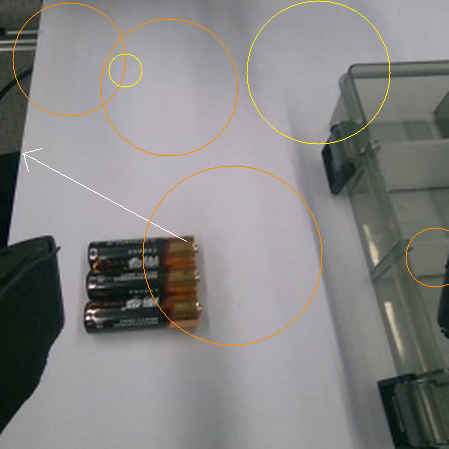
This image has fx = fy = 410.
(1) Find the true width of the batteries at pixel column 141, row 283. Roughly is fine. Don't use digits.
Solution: Five centimetres.
